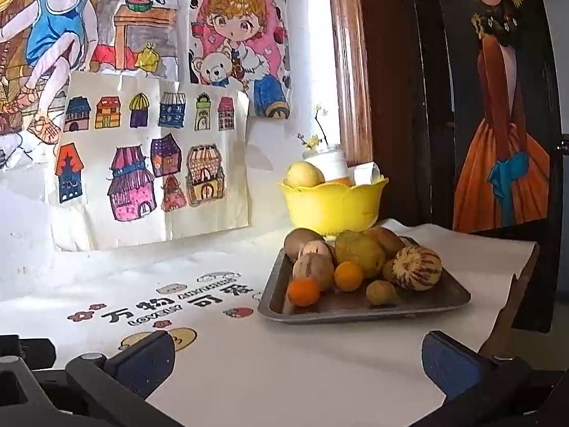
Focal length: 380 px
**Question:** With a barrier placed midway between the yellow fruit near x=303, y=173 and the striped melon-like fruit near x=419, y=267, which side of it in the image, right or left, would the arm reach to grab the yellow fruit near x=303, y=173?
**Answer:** left

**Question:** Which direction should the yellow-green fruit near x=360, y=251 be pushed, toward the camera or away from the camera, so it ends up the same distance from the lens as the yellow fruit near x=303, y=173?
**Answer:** away from the camera

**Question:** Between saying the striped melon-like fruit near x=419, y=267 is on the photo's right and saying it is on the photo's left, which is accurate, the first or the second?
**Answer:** the first

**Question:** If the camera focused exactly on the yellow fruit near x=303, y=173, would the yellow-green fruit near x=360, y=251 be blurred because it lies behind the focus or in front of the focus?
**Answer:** in front of the focus

